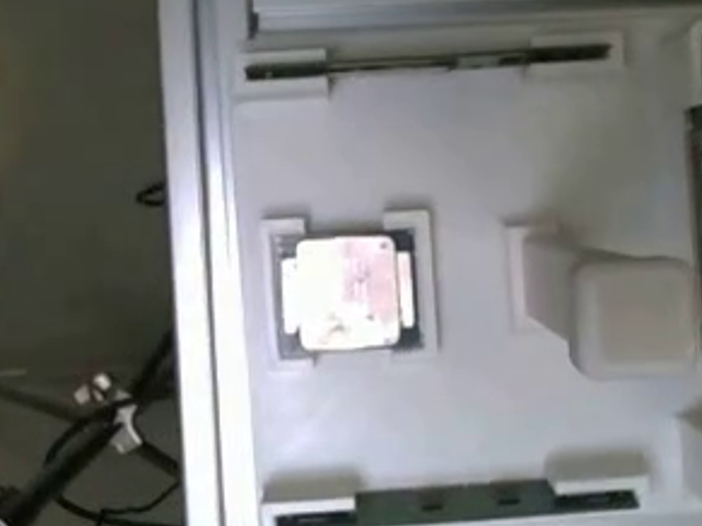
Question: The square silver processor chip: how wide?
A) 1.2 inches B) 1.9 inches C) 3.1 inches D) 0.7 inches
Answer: B)

